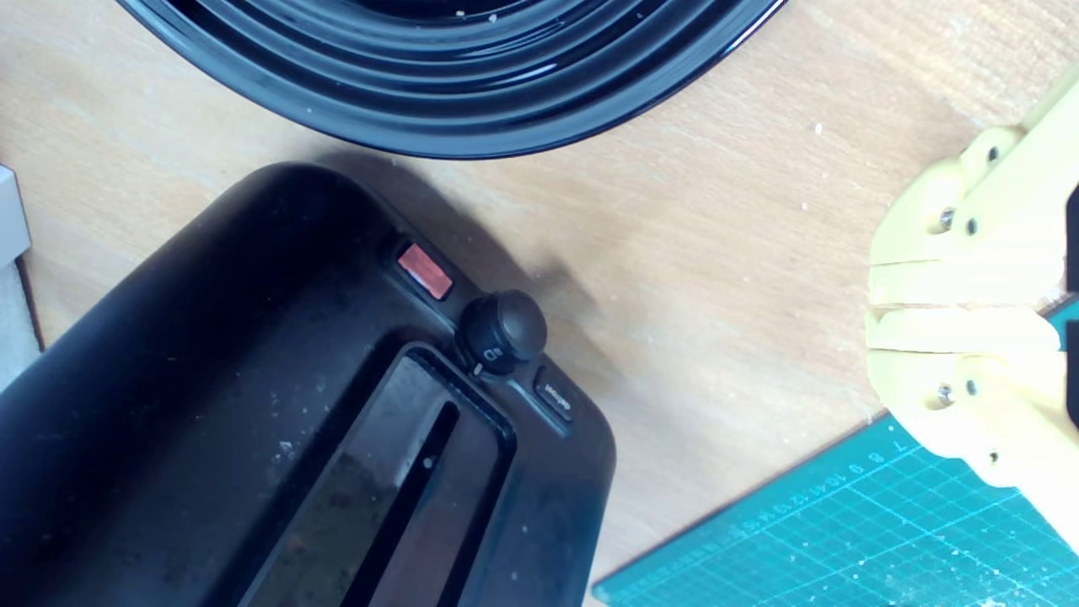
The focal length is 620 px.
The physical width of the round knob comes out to 3.9 cm.
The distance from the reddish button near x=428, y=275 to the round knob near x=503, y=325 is 4.2 cm.
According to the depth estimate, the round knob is 28.0 cm from the camera.
